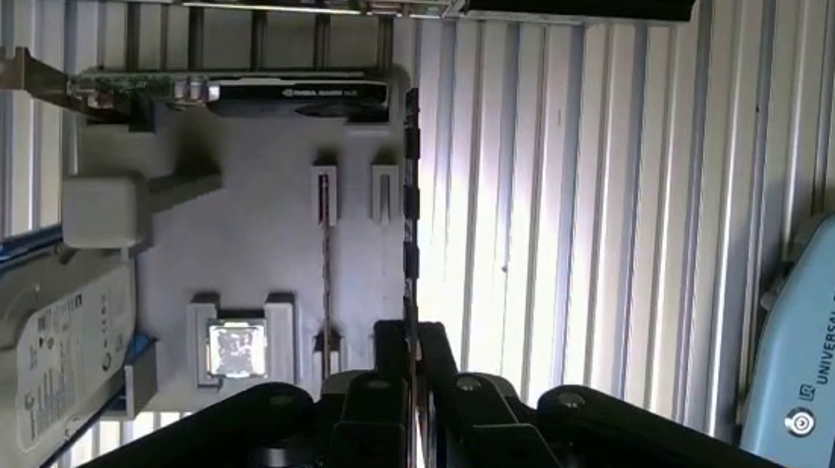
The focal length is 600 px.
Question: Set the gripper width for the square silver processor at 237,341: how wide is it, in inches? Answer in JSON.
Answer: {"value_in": 1.4}

